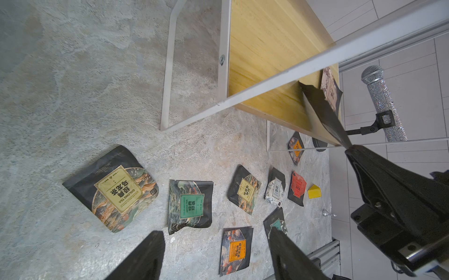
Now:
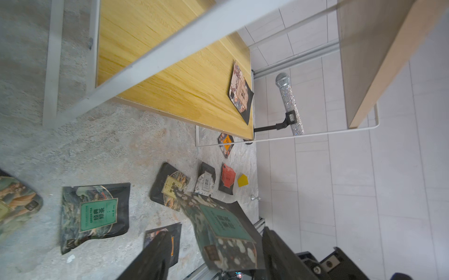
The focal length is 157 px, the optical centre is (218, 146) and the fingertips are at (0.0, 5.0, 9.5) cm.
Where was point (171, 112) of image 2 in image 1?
[273, 115]
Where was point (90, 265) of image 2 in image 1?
[184, 249]
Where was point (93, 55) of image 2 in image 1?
[225, 69]
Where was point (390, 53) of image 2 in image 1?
out of view
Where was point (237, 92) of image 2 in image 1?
[327, 92]
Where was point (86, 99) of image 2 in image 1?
[216, 106]
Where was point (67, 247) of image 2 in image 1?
[172, 229]
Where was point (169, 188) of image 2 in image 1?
[243, 190]
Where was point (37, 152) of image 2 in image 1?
[156, 151]
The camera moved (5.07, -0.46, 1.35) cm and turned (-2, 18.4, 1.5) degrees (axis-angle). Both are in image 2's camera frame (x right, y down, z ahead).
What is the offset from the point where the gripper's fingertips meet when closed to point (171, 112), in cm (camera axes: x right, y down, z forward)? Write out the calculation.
In image 1: (273, 115)
Lens distortion: small
Without the rotation = (273, 115) rotated by (2, -18.4, -1.5) degrees = (220, 110)
Shift in x = 220 - 171 = 49 px
Pixels from centre = 220 - 218 = 2 px
Depth = (focal length * move right - pixels from centre * move ahead) / shift = (157 * 5.07 - 2 * 1.35) / 49 = (795.99 - 2.7) / 49 = 793.29 / 49 = 16.2 cm
Right of the camera = (x - centre x) * depth / focal length = (171 - 218) * 16.2 / 157 = -4.8 cm
Down from the camera = (y - centre y) * depth / focal length = (112 - 146) * 16.2 / 157 = -3.5 cm
Offset = (right, down, depth) - fingertips = (-4.8, -3.5, 16.2) - (0.0, 5.0, 9.5) = (-4.8, -8.5, 6.7) cm
Is that point where the fingertips would close? no
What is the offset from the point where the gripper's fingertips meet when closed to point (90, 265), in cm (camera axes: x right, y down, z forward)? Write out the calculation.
In image 1: (184, 249)
Lens distortion: small
Without the rotation = (184, 249) rotated by (2, -18.4, -1.5) degrees = (130, 256)
Shift in x = 130 - 90 = 40 px
Pixels from centre = 130 - 218 = -88 px
Depth = (focal length * move right - pixels from centre * move ahead) / shift = (157 * 5.07 - (-88) * 1.35) / 40 = (795.99 - (-118.8)) / 40 = 914.79 / 40 = 22.9 cm
Right of the camera ≈ -18.8 cm
Down from the camera ≈ 16.3 cm
Offset = (right, down, depth) - fingertips = (-18.8, 16.3, 22.9) - (0.0, 5.0, 9.5) = (-18.8, 11.3, 13.4) cm
Is that point where the fingertips would close? no
